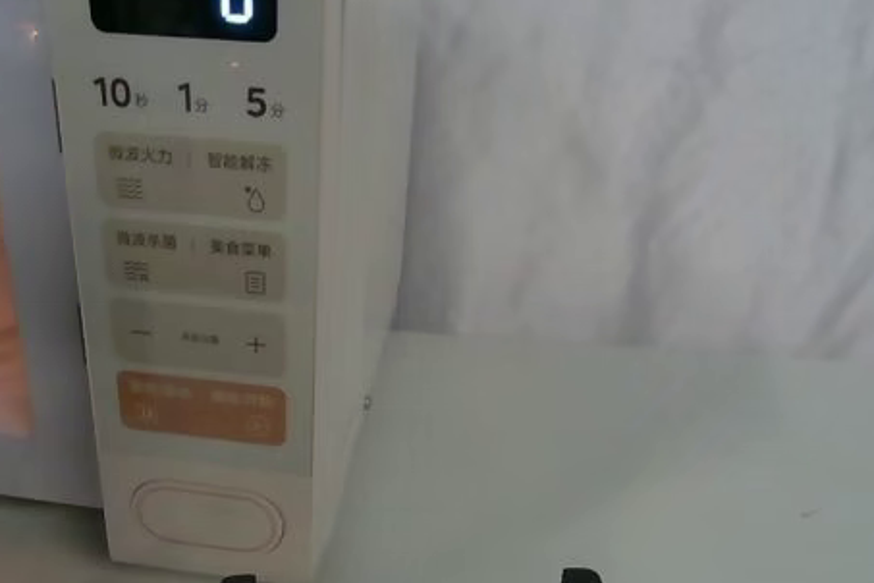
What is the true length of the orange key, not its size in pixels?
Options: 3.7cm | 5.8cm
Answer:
5.8cm
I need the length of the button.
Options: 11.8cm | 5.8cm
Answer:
5.8cm
